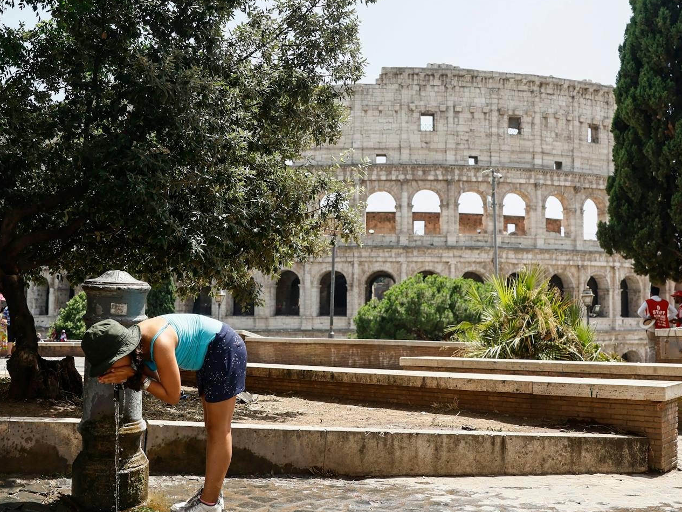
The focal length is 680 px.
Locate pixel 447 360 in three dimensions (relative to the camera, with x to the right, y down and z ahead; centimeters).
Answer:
(147, 144, 950)

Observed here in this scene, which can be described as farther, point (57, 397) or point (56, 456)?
point (57, 397)

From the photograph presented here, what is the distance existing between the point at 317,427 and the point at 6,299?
175 inches

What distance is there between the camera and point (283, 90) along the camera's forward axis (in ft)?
30.6

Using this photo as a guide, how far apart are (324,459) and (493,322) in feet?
18.7

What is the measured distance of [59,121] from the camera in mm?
8173

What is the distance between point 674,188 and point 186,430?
67.7 feet

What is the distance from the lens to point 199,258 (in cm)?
753

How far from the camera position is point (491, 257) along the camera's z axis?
36.2 meters

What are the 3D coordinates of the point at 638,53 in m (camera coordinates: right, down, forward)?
(9.39, -6.40, 21.94)

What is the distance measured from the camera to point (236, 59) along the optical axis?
359 inches

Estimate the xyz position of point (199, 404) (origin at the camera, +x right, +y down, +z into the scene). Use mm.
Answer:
(-1670, 1746, 7960)

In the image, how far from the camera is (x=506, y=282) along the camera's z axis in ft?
35.3

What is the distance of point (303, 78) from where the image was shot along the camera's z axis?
9.33 metres

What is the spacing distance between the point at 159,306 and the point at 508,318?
1005 inches

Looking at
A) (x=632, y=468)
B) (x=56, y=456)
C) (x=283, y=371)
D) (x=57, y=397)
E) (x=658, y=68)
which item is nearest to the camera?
(x=56, y=456)

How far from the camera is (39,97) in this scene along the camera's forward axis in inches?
338

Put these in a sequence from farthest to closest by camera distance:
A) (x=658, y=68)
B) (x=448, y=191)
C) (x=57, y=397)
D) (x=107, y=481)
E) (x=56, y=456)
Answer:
1. (x=448, y=191)
2. (x=658, y=68)
3. (x=57, y=397)
4. (x=56, y=456)
5. (x=107, y=481)

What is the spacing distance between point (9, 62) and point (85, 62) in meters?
1.01

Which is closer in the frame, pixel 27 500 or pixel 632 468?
pixel 27 500

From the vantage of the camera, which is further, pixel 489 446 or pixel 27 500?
pixel 489 446

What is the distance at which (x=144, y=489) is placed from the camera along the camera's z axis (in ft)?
14.5

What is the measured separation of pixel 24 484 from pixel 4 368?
1063cm
